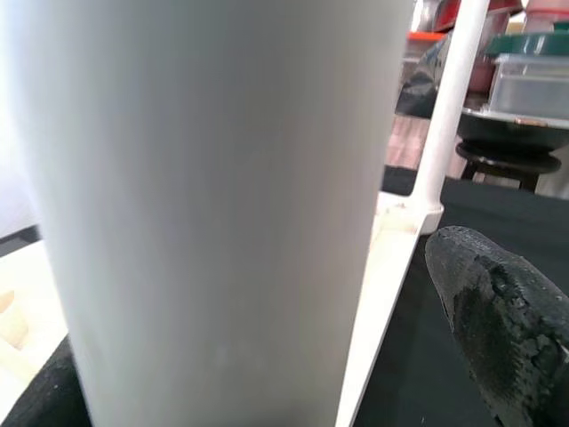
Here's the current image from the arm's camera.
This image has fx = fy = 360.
the spot at column 51, row 358 distance from viewpoint (metres)	0.072
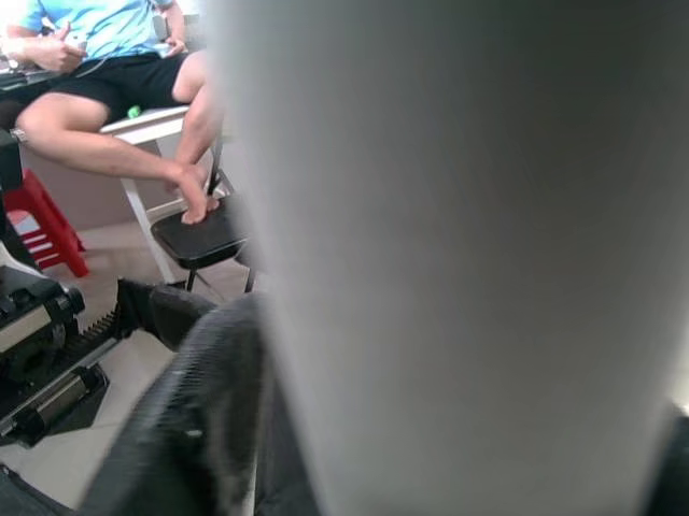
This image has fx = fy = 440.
the leg at column 463, row 258 distance from viewpoint (metres)	0.050
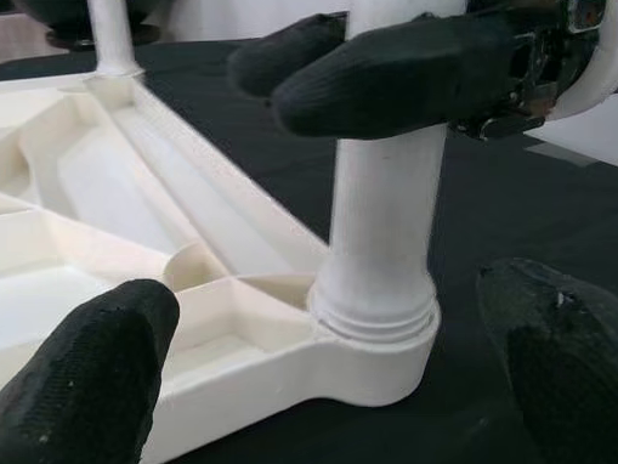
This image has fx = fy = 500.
the spot at column 56, row 169 distance from viewpoint (metres)	0.346
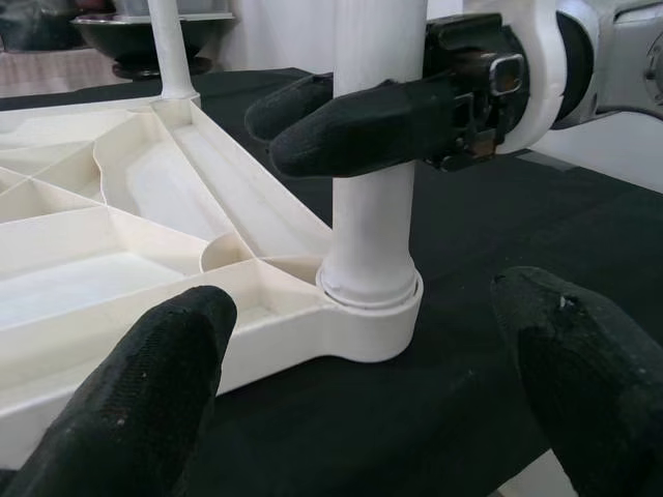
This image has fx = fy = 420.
the white leg at column 372, row 198 distance from viewpoint (metres)	0.170
